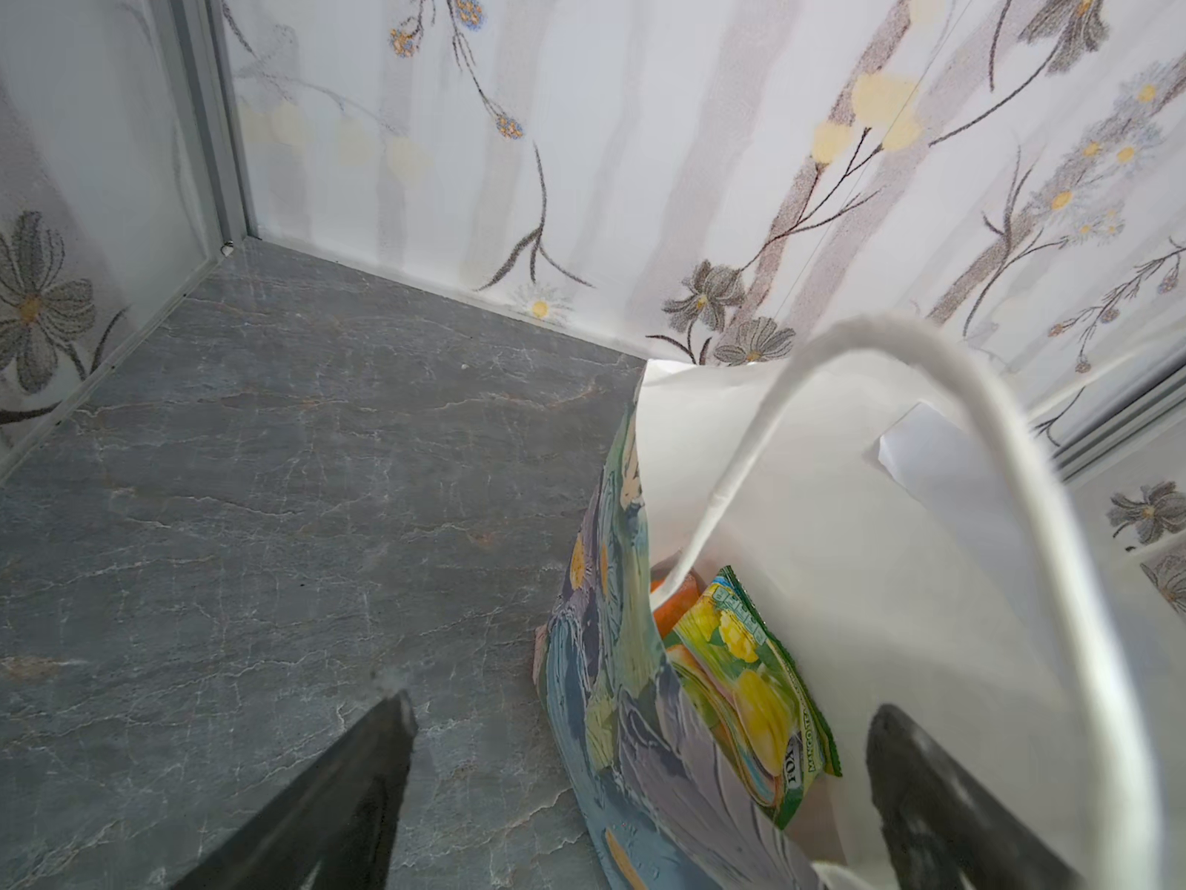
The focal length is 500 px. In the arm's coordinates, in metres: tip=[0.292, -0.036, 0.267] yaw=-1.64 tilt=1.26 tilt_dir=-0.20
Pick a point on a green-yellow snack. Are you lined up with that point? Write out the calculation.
Green-yellow snack: at (735, 669)
Going straight down, the gripper lands at: (454, 877)
Error right in the picture: about 0.127 m
Error up in the picture: about 0.084 m
Picture right, in the arm's axes = (cos(yaw), sin(yaw)) = (cos(-1.64), sin(-1.64)) = (-0.069, -0.998)
Picture up, in the arm's axes = (-sin(yaw), cos(yaw)) = (0.998, -0.069)
Move = error right * picture right + error up * picture up = 0.127 * (-0.069, -0.998) + 0.084 * (0.998, -0.069) = (0.075, -0.133) m
Goal = tip + move = (0.292, -0.036) + (0.075, -0.133) = (0.367, -0.169) m
Length of the move = sqrt(0.075^2 + (-0.133)^2) = 0.153 m
Lined up (within 0.02 m)? 0.153 >= 0.02, so no
